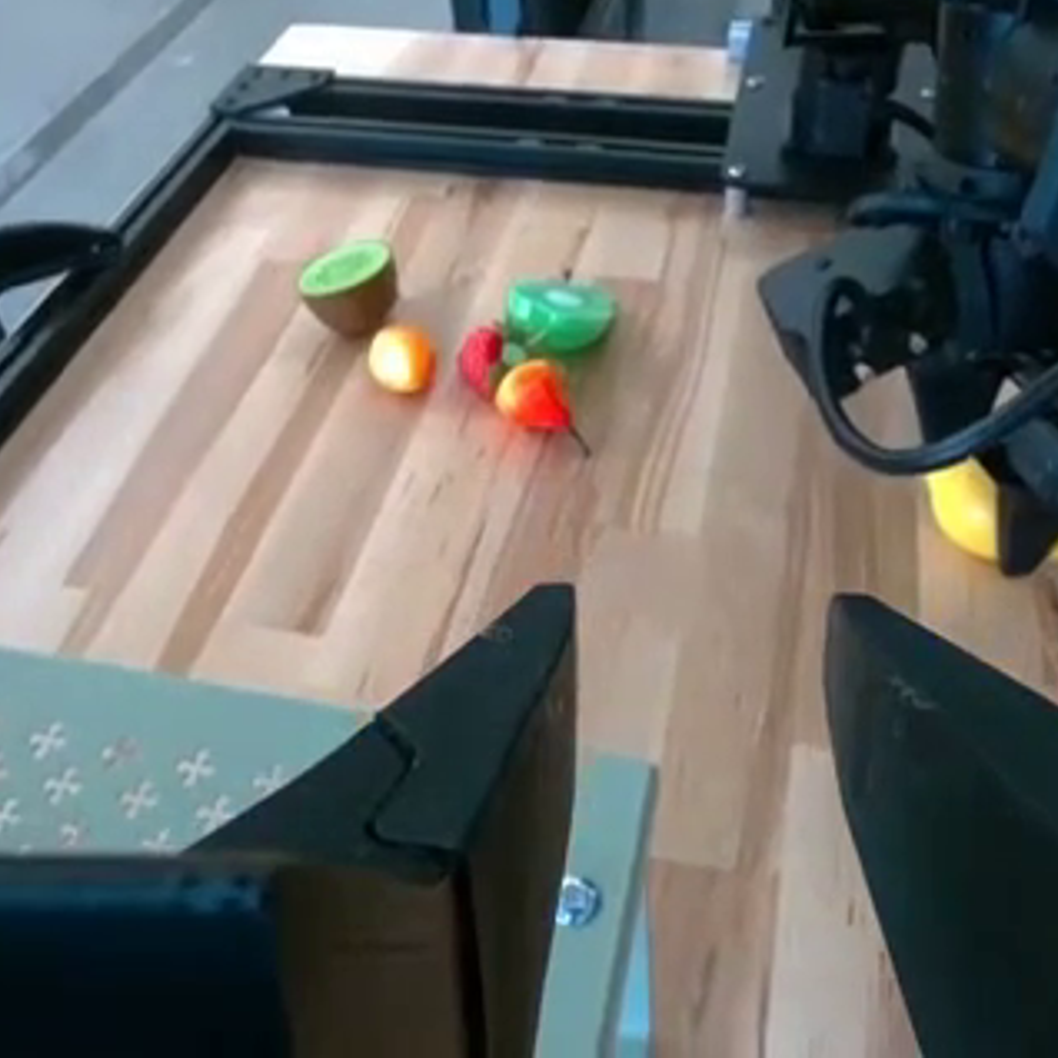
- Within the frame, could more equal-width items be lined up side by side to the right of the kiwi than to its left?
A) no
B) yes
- B) yes
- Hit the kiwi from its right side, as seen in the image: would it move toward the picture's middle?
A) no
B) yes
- A) no
